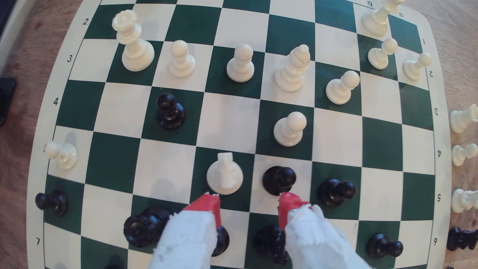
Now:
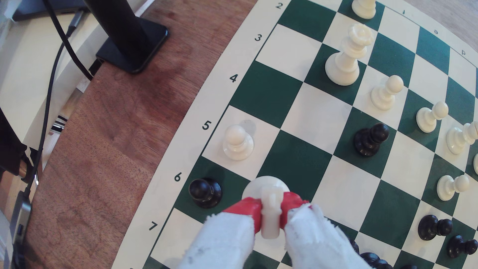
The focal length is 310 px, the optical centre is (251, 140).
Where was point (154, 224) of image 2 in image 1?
[38, 239]
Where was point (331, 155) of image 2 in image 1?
[140, 138]
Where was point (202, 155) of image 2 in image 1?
[48, 174]
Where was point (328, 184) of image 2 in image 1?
[143, 166]
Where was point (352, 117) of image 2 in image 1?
[153, 96]
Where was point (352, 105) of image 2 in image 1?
[152, 85]
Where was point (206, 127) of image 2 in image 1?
hidden
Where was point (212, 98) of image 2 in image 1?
[46, 123]
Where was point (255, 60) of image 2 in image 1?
[69, 79]
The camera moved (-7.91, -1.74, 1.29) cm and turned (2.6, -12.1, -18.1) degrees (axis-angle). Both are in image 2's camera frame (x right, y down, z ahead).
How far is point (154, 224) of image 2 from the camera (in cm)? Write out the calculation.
Match in image 1: (38, 239)
Lens distortion: too large to triangulate
Depth by eye ~ 17.7 cm
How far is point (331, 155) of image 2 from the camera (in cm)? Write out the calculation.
Match in image 1: (140, 138)
Lens distortion: too large to triangulate
Depth by eye ~ 18.7 cm
